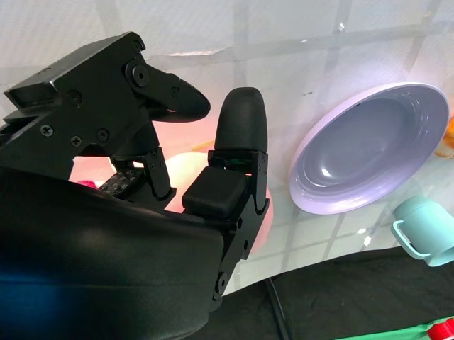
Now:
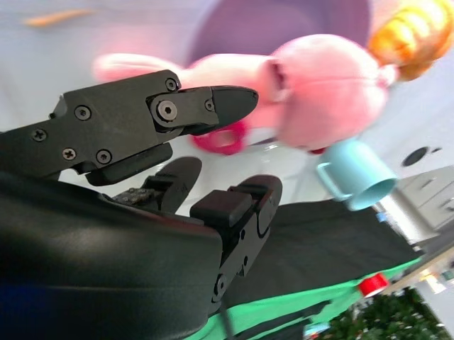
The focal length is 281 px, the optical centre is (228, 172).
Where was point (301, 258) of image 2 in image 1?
[364, 299]
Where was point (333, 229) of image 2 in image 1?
[395, 269]
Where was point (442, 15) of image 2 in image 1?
out of view
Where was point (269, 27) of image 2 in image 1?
[359, 123]
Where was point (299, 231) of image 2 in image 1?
[360, 270]
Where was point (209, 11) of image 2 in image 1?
[313, 118]
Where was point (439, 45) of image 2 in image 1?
out of view
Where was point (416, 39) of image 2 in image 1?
out of view
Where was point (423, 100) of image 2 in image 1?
out of view
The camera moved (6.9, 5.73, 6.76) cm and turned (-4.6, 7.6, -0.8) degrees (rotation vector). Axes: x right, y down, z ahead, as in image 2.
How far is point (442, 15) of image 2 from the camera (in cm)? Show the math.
In image 1: out of view, so can't triangulate
Depth by eye ≈ 26.9 cm
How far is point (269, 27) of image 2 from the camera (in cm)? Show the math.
In image 1: (359, 123)
Lens distortion: small
Without the rotation = (359, 123) rotated by (4.6, -7.6, 0.8) degrees = (319, 104)
Disparity in y = 104 − 27 = 77 px
Pixels from centre = 104 − 172 = -68 px
Depth = (focal length × move down − pixels from centre × move ahead) / disparity = (281 × 5.73 − (-68) × 6.76) / 77 = (1610.13 − (-459.68)) / 77 = 2069.81 / 77 = 26.9 cm
